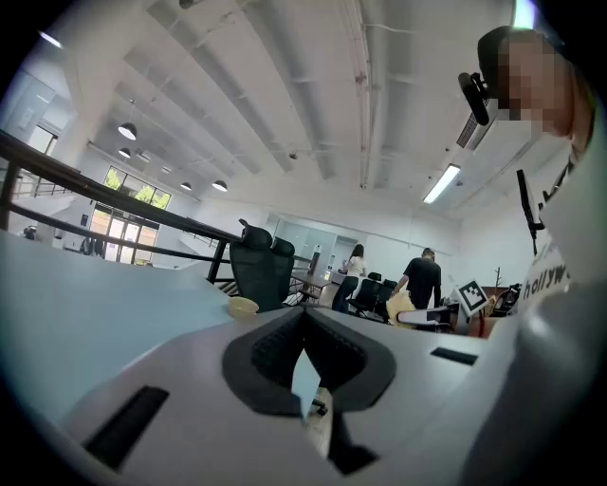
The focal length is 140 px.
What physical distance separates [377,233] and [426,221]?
1.413 meters

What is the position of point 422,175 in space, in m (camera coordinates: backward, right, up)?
(-2.534, 2.699, 1.438)

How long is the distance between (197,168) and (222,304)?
597.8 centimetres

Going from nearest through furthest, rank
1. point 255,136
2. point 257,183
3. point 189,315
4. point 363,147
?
point 189,315, point 363,147, point 255,136, point 257,183

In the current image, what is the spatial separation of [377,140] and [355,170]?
1.180 m

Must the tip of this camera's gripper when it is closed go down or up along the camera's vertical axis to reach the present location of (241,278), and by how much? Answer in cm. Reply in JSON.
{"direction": "down", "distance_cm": 13.4}

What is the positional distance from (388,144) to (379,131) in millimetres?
408

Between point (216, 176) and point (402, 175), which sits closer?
point (402, 175)

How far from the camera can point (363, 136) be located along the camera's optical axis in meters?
2.256

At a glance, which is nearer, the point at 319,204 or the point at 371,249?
the point at 371,249

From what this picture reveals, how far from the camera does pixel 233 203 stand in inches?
201.52

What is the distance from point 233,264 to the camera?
60.4 cm

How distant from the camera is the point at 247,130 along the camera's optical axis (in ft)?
9.904

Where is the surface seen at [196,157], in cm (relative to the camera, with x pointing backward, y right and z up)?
(-376.4, -355.7, 273.1)

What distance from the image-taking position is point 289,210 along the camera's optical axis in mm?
4453

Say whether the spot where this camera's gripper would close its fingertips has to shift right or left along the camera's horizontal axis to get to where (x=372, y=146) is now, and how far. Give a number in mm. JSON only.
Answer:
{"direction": "right", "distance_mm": 1385}

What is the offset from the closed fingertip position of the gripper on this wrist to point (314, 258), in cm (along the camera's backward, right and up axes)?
(-347.1, 27.5, -45.3)

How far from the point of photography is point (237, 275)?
23.91 inches

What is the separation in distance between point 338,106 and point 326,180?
2.295 meters

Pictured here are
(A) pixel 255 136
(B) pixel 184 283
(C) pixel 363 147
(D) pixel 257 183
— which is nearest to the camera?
(B) pixel 184 283

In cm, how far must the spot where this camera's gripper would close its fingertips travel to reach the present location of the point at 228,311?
50.1

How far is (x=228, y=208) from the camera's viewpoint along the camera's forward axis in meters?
5.162

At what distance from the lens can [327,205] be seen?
13.223ft

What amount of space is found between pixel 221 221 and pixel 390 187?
5852mm

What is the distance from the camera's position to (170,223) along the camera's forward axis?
0.626m

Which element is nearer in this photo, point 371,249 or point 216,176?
point 371,249

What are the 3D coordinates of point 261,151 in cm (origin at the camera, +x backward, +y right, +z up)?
(-376.6, -123.5, 257.6)
